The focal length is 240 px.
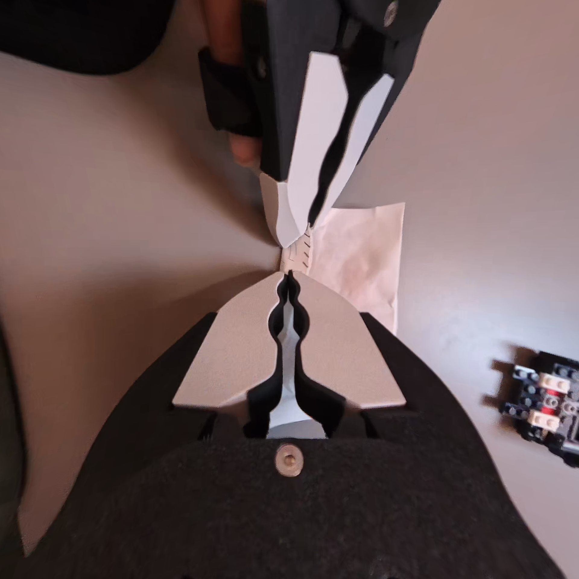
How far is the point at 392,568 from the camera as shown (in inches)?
1.46

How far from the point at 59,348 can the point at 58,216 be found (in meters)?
0.085

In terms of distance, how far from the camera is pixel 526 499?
0.533ft

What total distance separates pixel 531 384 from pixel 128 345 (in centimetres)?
25.8

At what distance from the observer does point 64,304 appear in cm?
15.7

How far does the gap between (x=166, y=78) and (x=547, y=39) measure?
250 millimetres

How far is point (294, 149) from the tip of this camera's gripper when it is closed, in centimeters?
6.9

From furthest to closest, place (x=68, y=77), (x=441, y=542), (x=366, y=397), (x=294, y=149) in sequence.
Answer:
(x=68, y=77)
(x=294, y=149)
(x=366, y=397)
(x=441, y=542)

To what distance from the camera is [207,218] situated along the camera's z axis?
159 millimetres

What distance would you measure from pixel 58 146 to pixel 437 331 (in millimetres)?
274

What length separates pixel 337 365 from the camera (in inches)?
2.93

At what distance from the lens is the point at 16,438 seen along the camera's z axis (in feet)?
0.490

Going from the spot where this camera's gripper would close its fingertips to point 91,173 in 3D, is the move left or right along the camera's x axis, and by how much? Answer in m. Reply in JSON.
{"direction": "left", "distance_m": 0.127}

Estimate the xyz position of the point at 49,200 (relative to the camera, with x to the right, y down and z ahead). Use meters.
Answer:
(-0.155, -0.057, 0.157)

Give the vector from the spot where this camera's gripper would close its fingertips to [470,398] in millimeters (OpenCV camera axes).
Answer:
(120, 81, 17)

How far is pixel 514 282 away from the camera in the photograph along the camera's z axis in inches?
6.34

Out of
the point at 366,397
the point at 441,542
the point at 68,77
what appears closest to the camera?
the point at 441,542

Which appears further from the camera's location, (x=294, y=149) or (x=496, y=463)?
(x=496, y=463)

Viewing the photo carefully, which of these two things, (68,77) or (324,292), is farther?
(68,77)

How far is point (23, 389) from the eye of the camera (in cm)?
15.7

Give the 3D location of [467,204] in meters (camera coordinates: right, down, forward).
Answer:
(0.118, -0.056, 0.160)

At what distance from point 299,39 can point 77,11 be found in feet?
0.551

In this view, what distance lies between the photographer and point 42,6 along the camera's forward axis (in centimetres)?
13.8

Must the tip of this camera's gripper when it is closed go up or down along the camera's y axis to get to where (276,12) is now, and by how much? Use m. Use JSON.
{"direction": "up", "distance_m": 0.060}

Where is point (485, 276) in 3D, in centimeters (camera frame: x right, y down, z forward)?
(13.0, -0.9, 16.1)

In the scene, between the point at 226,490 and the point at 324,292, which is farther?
the point at 324,292

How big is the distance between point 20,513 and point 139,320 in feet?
0.483
